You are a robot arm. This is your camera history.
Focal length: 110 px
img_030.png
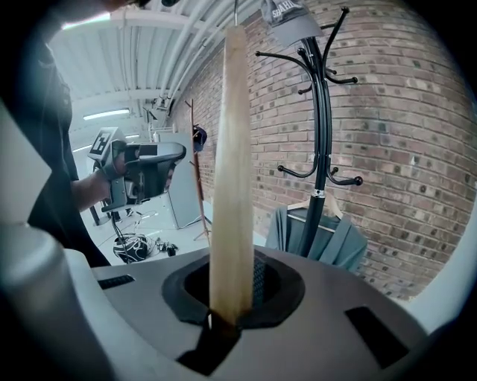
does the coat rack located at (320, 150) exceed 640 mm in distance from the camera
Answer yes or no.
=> no
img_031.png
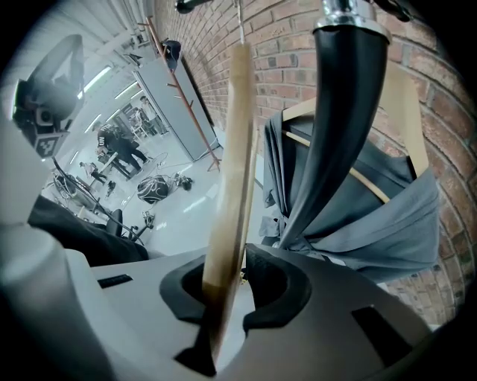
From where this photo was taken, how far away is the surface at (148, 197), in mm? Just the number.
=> 1303
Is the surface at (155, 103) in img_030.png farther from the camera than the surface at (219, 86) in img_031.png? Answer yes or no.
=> yes
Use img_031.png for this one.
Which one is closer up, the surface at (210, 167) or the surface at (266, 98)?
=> surface at (266, 98)
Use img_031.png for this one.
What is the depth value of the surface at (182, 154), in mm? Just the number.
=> 2061
